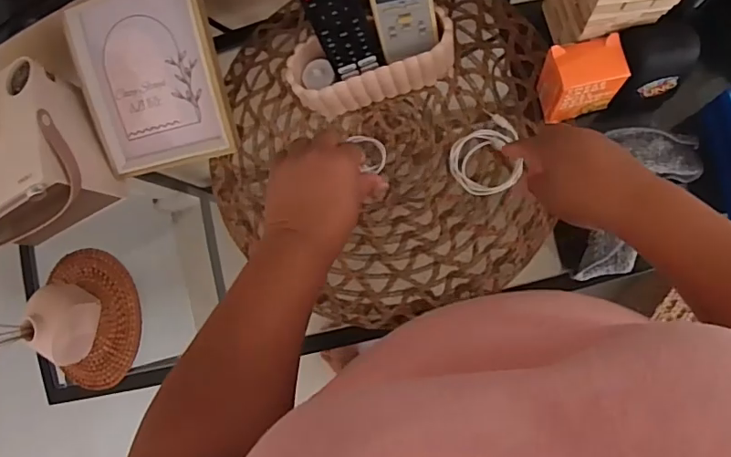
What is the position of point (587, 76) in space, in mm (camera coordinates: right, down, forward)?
(185, -132, 441)

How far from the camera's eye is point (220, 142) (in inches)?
22.15

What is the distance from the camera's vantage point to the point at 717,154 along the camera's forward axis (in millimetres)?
475

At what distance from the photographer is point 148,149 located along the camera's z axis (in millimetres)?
576

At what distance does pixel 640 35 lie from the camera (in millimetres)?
425

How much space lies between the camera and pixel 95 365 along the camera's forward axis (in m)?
0.59

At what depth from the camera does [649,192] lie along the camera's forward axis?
35.5cm

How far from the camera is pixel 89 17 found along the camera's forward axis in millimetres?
494

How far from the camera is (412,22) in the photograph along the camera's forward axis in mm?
488

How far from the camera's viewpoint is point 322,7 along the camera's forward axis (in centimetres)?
46.1
